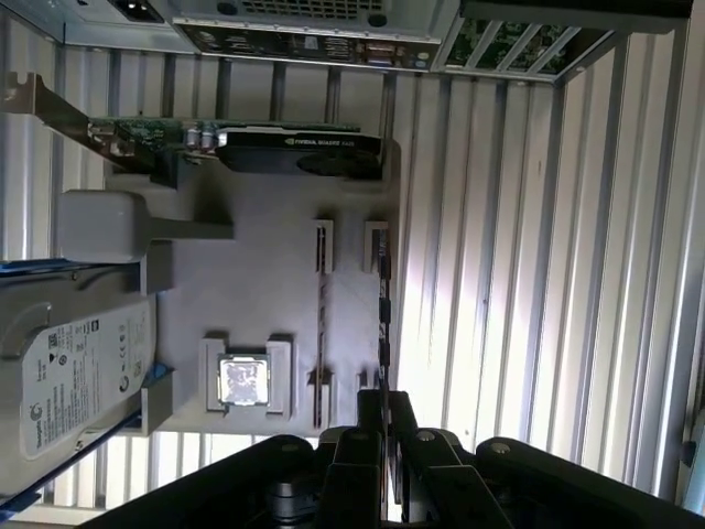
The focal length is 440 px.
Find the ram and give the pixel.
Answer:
[383, 321]

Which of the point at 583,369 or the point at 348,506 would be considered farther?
the point at 583,369

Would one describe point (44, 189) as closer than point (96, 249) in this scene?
No

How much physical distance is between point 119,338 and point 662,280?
0.371 m

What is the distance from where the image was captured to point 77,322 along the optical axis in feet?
0.746

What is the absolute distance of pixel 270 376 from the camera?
0.303 metres

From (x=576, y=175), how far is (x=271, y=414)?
0.274m

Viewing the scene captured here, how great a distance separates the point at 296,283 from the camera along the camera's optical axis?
0.308m

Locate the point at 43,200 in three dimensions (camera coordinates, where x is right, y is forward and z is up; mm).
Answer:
(-223, 310, 50)

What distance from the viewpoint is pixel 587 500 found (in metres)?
0.085

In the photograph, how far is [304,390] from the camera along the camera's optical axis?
311 mm

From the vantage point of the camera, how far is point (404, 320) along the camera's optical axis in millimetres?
314

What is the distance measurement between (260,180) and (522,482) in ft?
0.836

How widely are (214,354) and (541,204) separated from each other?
0.832 feet

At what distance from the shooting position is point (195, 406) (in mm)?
316

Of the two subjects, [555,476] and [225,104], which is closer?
[555,476]

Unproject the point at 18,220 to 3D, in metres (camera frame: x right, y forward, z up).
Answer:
(-0.243, 0.311, 0.035)

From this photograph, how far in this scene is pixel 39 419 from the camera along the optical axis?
0.204 meters
